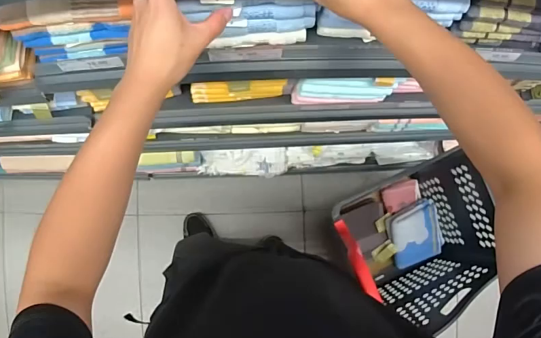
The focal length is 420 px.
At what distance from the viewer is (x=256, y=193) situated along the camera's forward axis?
5.527 feet

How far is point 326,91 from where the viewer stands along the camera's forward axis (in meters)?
0.776

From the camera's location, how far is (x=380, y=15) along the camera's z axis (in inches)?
14.96

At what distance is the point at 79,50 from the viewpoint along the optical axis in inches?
21.36

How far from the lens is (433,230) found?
4.718 ft

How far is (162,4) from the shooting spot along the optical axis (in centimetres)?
37.6

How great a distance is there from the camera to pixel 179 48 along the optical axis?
1.270 feet

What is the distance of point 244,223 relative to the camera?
160.9cm

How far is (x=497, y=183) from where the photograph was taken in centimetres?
33.0
